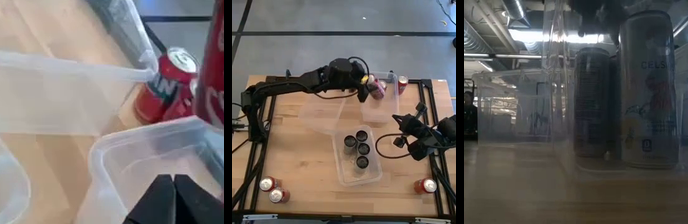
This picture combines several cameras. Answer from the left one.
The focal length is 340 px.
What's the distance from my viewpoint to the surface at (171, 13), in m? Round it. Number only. 2.73
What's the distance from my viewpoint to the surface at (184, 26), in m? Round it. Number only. 2.69
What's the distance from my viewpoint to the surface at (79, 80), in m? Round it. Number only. 0.42
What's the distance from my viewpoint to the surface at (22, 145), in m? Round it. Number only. 0.47
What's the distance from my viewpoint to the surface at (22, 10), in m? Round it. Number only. 0.66
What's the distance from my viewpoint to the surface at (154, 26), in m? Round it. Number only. 2.54
